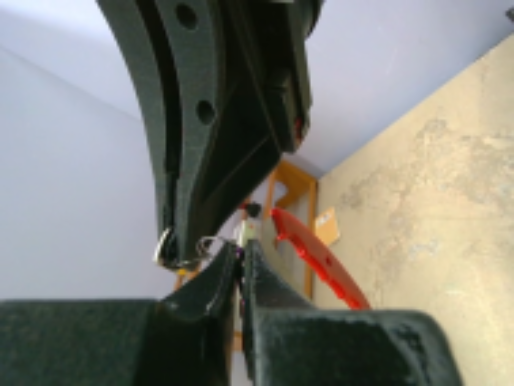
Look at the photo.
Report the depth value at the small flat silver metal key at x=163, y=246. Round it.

6 in

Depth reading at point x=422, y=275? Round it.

20 in

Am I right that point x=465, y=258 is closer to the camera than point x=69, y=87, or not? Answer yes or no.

yes

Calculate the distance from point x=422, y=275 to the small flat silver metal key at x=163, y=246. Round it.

19 in

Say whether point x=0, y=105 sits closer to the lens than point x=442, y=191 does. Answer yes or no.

no

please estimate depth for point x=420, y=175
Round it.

23 in

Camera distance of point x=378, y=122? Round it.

31 in

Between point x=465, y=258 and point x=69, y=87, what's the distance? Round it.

40 in

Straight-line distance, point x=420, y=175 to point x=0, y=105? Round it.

38 in

